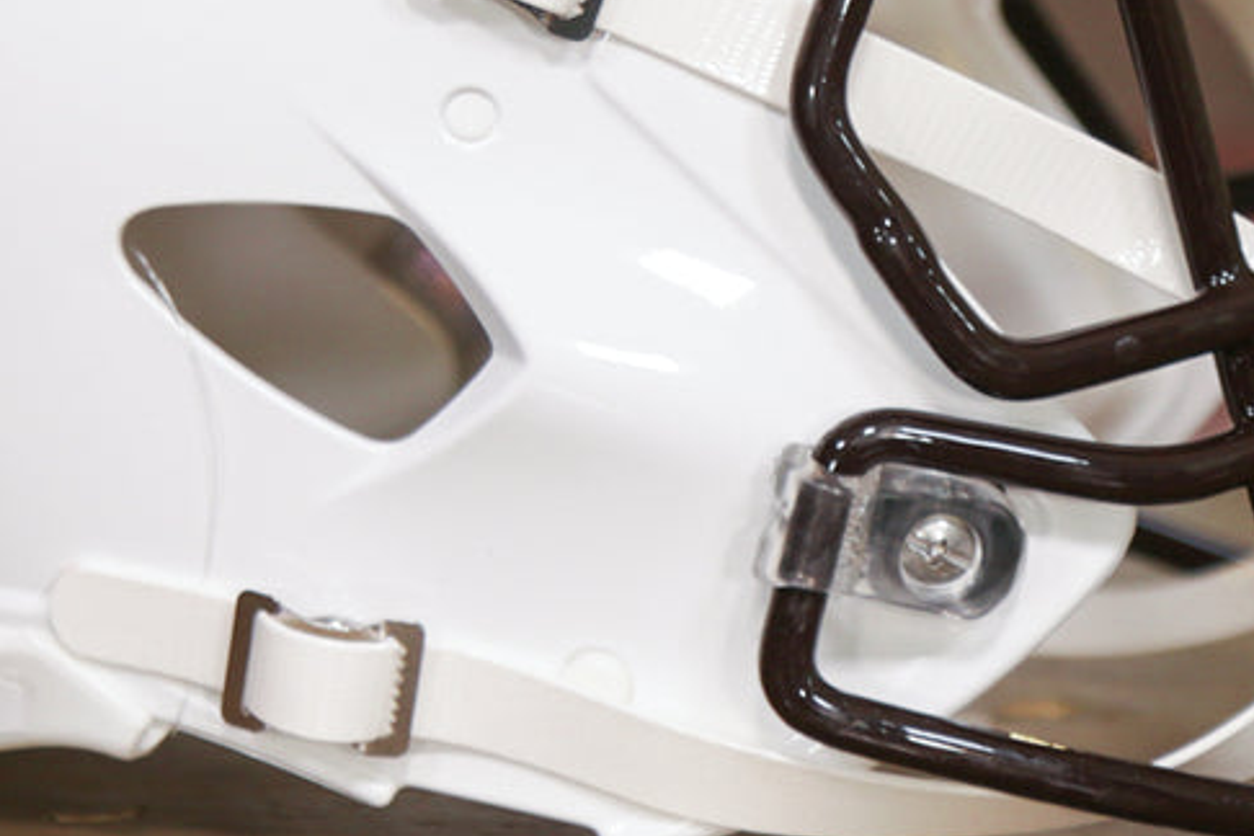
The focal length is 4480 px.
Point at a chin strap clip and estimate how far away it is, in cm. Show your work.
Location: (321, 679)
Endpoints: (228, 656), (419, 700)
Size in the image = √((419 - 228)² + (700 - 656)²) = 196 px
Physical size ≈ 2.7 cm
Depth = focal length · physical size / size in the image = 4480 · 2.7 / 196 = 61.7 cm
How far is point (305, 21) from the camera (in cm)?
60.2
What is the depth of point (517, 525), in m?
0.61
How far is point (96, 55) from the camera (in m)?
0.60
